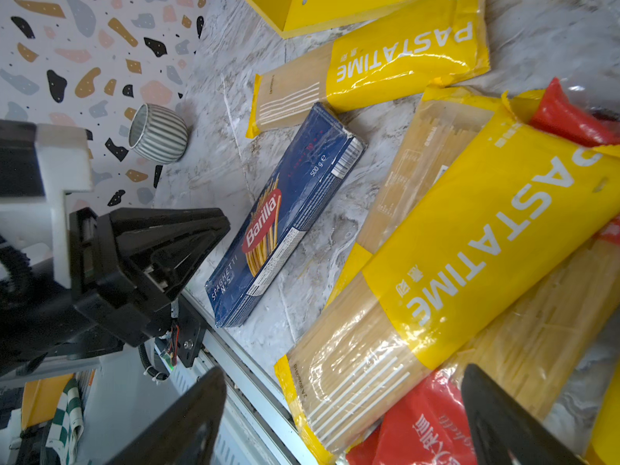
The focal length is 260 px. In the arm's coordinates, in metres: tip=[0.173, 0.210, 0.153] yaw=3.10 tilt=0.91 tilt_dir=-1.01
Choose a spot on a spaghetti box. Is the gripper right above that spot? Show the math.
Spaghetti box: at (324, 150)
Going straight down, the gripper lands at: (423, 345)
Gap right in the image: about -0.092 m
Gap up in the image: about 0.163 m
Image right, in the arm's axes = (cos(yaw), sin(yaw)) = (cos(3.10), sin(3.10)) = (-0.999, 0.042)
Image up, in the arm's axes = (-sin(yaw), cos(yaw)) = (-0.042, -0.999)
Move = gap right * image right + gap up * image up = -0.092 * (-0.999, 0.042) + 0.163 * (-0.042, -0.999) = (0.085, -0.167) m
Goal = tip + move = (0.173, 0.210) + (0.085, -0.167) = (0.258, 0.043) m
Length of the move = sqrt(0.085^2 + (-0.167)^2) = 0.187 m
Lined up (within 0.02 m)? 0.187 >= 0.02, so no
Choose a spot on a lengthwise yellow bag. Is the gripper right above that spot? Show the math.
Lengthwise yellow bag: at (423, 45)
Going straight down, the gripper lands at: (423, 345)
Gap right in the image: about 0.014 m
Gap up in the image: about 0.220 m
Image right, in the arm's axes = (cos(yaw), sin(yaw)) = (cos(3.10), sin(3.10)) = (-0.999, 0.042)
Image up, in the arm's axes = (-sin(yaw), cos(yaw)) = (-0.042, -0.999)
Move = gap right * image right + gap up * image up = 0.014 * (-0.999, 0.042) + 0.220 * (-0.042, -0.999) = (-0.023, -0.219) m
Goal = tip + move = (0.173, 0.210) + (-0.023, -0.219) = (0.150, -0.009) m
Length of the move = sqrt((-0.023)^2 + (-0.219)^2) = 0.220 m
Lined up (within 0.02 m)? 0.220 >= 0.02, so no
